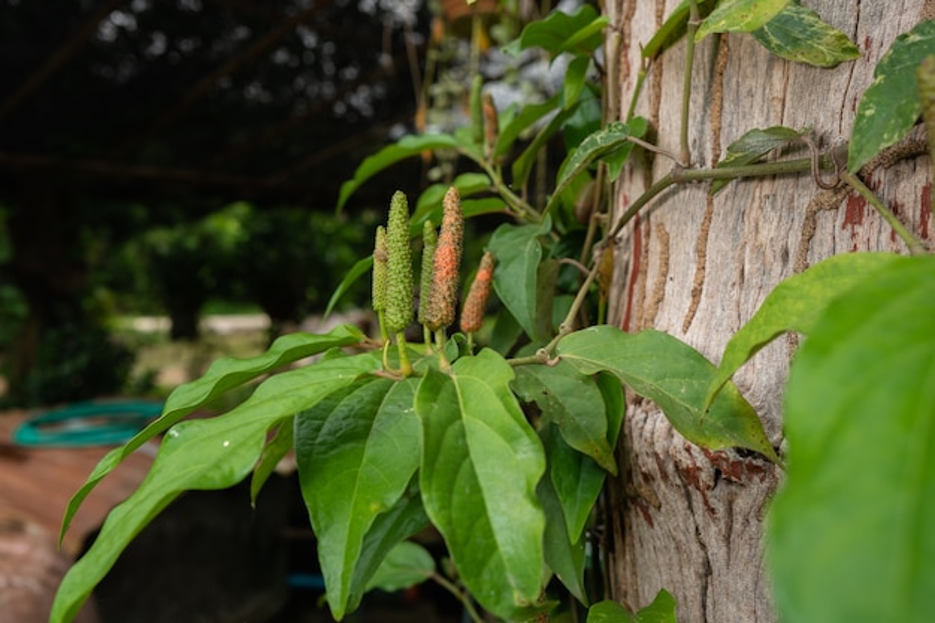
the orange flower spike at (447, 265) camera distance = 40.7 centimetres
the green leaf at (211, 390) camera distance = 39.2 centimetres
the vine stem at (710, 177) camera distance = 43.8 centimetres
